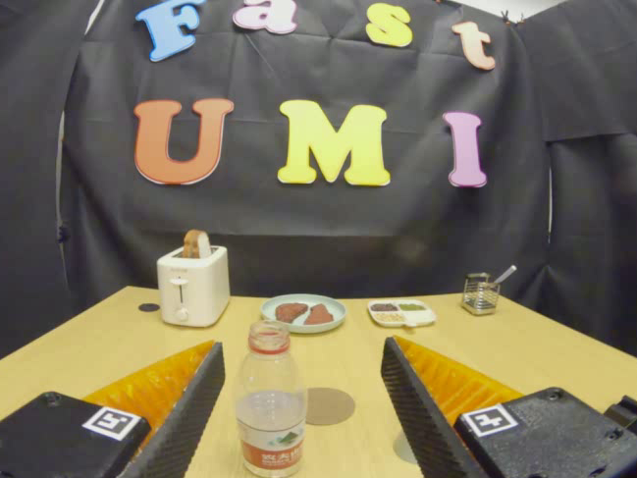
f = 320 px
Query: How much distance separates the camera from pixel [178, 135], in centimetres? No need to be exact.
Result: 84
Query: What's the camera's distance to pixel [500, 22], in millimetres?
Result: 976
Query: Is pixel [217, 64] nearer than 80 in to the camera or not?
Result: yes
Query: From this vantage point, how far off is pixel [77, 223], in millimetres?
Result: 791
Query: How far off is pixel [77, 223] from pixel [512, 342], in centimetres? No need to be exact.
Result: 121
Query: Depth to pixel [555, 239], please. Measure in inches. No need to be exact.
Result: 41
